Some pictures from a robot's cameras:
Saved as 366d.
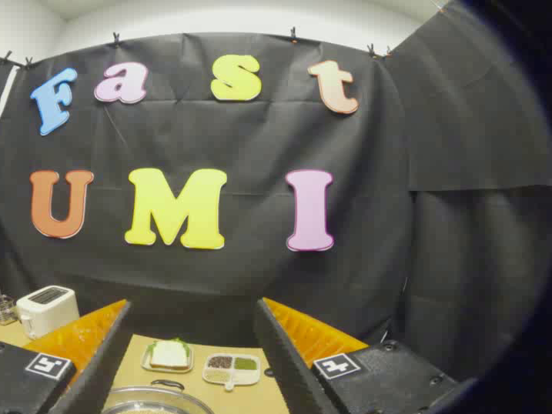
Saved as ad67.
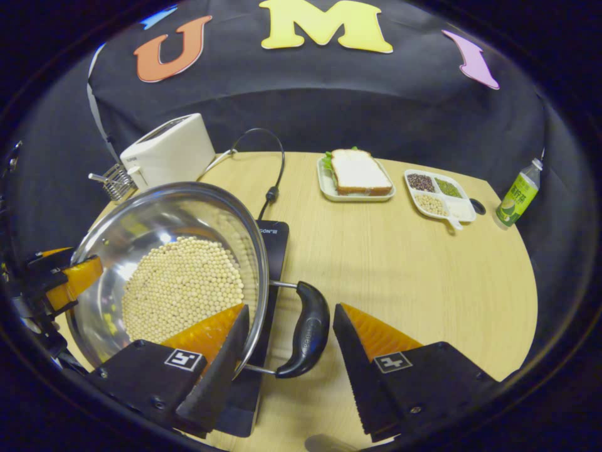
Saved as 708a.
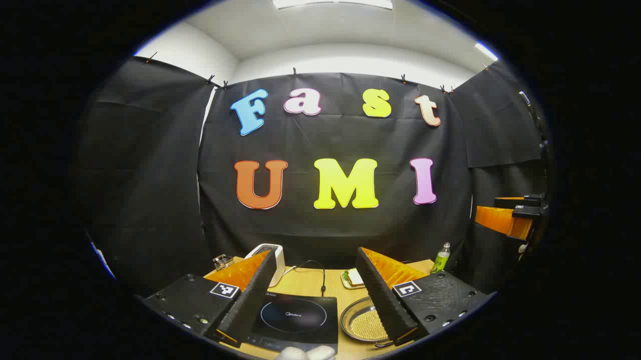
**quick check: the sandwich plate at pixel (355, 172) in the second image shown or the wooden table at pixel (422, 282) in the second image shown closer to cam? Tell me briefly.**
It looks like the wooden table is nearer.

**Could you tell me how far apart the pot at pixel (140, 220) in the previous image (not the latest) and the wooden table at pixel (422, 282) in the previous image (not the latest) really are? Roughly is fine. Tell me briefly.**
Best guess: 17 inches.

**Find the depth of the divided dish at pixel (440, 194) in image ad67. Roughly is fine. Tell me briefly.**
About 14 inches from the camera.

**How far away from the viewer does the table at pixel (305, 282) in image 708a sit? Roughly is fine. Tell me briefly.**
Looks like 22 inches.

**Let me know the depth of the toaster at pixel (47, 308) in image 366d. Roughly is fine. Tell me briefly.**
16 inches or so.

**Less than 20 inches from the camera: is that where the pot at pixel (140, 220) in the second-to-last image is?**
Yes.

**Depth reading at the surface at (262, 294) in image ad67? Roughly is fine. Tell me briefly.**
It's 5 inches away.

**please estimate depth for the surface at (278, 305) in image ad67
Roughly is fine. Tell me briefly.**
Somewhere near 10 inches.

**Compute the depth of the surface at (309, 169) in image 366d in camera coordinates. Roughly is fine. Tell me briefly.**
It's about 34 inches away.

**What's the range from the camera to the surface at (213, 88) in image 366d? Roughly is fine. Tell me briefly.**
Looks like 33 inches.

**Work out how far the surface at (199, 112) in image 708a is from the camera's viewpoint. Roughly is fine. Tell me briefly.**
27 inches or so.

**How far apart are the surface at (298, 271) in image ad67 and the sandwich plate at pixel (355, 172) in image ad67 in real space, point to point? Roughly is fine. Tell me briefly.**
9 inches or so.

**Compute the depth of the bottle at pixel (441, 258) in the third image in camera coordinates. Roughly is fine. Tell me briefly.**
Roughly 17 inches.

